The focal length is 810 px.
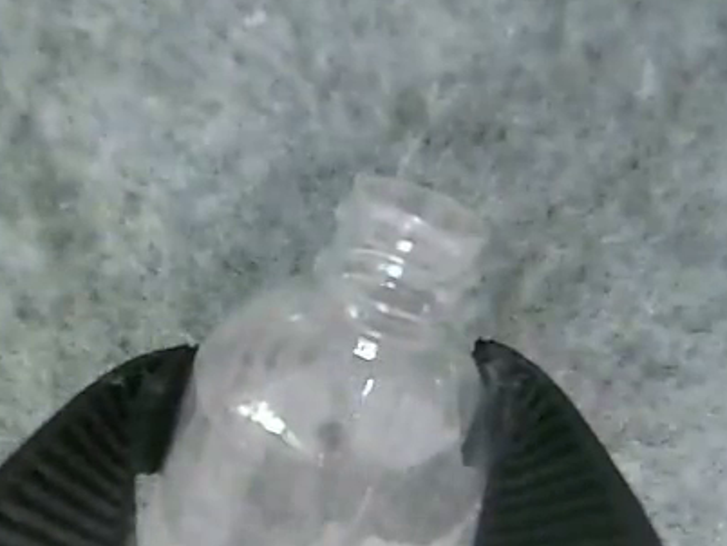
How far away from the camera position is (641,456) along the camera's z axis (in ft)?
0.460

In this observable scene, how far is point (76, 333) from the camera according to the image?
122 millimetres

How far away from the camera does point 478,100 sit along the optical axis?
11.2 centimetres

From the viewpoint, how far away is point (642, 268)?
125 millimetres

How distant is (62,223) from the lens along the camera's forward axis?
0.376 feet

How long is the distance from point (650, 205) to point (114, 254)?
78mm

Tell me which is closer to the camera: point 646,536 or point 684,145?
point 646,536

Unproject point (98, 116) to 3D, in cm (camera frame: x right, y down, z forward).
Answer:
(-3.6, -2.1, 10.9)

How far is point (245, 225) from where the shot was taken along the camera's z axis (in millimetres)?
117

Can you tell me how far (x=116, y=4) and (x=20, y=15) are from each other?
0.042 ft

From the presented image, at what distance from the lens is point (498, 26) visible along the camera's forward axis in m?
0.108

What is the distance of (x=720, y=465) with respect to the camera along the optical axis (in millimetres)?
142

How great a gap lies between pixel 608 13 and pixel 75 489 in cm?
8.9

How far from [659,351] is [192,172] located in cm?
7.7

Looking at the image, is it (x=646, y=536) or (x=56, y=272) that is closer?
(x=646, y=536)

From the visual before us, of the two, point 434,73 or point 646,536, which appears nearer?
point 646,536

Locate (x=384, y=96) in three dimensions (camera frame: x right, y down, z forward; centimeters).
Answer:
(0.3, -2.4, 11.1)

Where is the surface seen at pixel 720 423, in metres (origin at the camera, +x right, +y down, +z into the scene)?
(0.058, 0.024, 0.139)

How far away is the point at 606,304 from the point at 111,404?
0.243 ft

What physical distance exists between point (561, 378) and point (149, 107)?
7.6 centimetres

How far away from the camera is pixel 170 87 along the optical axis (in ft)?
0.356
